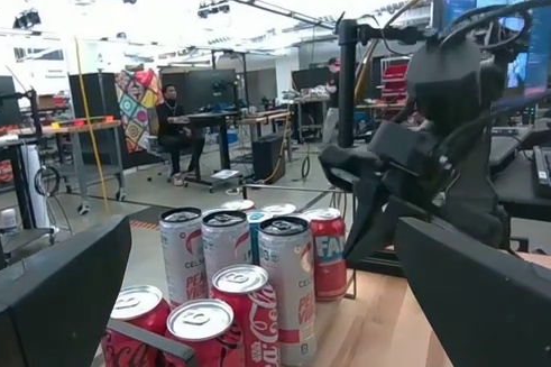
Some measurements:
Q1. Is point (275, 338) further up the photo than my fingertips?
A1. No

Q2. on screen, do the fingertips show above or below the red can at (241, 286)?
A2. Above

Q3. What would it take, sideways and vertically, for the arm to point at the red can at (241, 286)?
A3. 0.1cm to the left / 16.3cm down

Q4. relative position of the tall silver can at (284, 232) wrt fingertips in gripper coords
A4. 4.5cm to the right / 13.9cm down / 24.0cm forward

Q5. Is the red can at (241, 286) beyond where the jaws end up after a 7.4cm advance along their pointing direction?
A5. Yes

